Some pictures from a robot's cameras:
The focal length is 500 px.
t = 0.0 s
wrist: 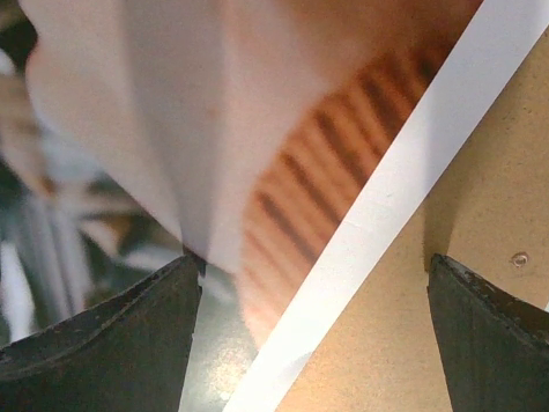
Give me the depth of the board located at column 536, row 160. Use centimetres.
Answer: 13.0 cm
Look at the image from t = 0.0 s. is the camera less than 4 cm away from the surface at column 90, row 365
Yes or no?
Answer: No
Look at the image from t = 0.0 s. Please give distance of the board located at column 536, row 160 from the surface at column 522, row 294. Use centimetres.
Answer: 4.8 cm
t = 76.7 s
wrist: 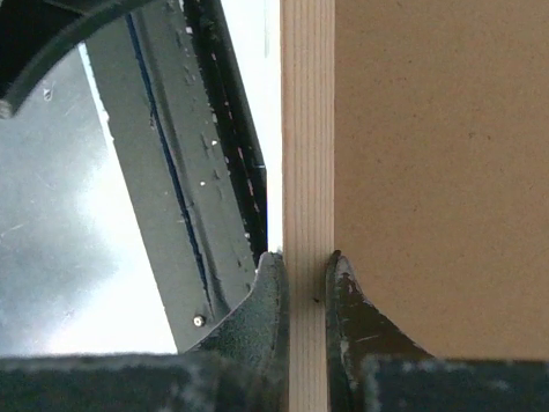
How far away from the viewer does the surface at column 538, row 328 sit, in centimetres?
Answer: 18.1 cm
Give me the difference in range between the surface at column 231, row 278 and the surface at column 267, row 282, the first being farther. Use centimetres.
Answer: 33.3 cm
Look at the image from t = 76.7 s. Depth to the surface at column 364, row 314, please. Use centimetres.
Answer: 9.6 cm
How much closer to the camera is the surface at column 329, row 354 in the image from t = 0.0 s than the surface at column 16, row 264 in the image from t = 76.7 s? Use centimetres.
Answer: 42.9 cm
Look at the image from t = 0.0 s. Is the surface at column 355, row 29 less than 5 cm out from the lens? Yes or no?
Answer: No
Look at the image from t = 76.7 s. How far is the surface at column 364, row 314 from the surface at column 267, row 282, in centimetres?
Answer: 2.7 cm
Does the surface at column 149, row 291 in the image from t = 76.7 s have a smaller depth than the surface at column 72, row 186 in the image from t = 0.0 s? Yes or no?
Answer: No
